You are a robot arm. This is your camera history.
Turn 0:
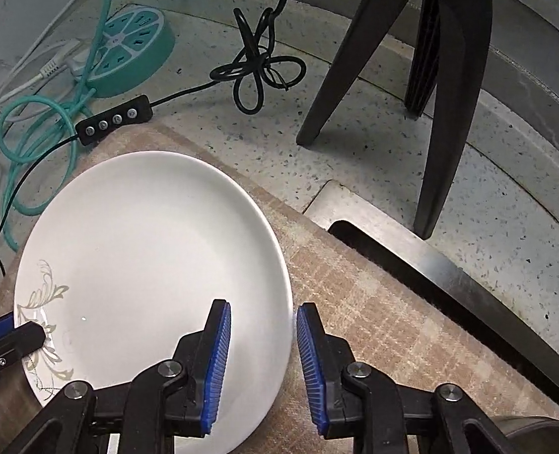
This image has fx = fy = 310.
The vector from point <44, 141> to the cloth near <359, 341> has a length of 13 in.
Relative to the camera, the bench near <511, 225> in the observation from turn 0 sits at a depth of 8 in.
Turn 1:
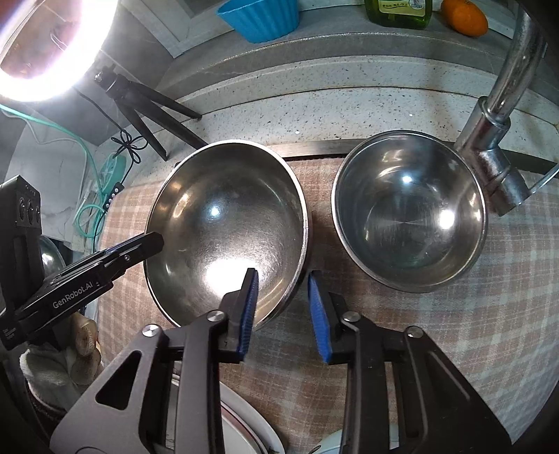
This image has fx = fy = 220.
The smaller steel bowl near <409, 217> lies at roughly 6 in from the camera.
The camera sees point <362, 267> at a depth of 5 in.
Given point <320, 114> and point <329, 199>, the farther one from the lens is point <320, 114>.
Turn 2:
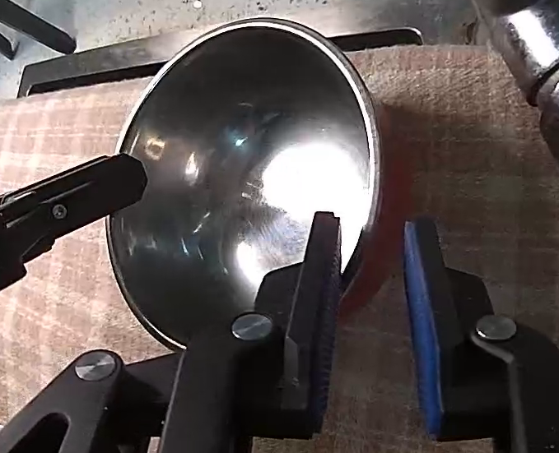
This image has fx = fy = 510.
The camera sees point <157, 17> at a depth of 12 in.
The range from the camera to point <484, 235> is 7 in.
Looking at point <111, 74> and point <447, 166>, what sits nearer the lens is point <447, 166>.
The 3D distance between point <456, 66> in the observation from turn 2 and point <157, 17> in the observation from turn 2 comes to 9 in.
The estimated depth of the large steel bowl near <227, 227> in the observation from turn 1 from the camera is 7 in.
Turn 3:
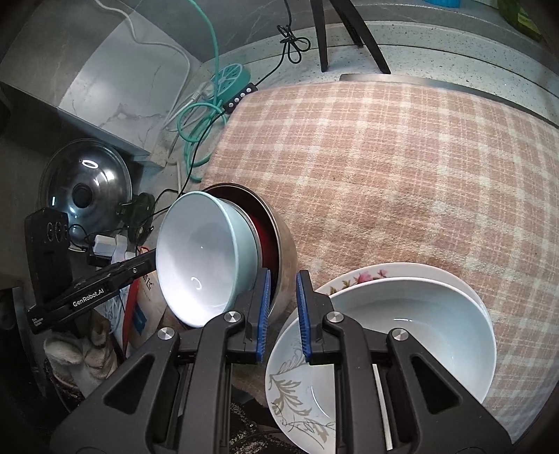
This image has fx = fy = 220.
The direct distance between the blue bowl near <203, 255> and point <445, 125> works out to 11 in.
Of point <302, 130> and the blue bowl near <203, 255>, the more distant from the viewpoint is point <302, 130>.
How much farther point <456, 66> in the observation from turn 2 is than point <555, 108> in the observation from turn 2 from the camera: 2 in.
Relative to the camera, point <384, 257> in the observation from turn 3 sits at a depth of 7 in.
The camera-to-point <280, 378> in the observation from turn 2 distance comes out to 3 in.
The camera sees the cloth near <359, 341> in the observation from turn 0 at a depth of 6 in.
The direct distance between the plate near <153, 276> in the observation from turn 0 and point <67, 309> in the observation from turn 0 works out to 3 in.
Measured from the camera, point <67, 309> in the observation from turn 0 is 7 in away.
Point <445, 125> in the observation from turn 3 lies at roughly 6 in from the camera.
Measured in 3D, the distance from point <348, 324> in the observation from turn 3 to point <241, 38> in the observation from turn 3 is 21 in.
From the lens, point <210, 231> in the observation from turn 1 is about 7 in away.
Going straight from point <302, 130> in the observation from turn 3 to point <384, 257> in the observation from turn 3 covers 7 in.
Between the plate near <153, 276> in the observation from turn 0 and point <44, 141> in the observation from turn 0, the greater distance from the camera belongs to point <44, 141> in the observation from turn 0.
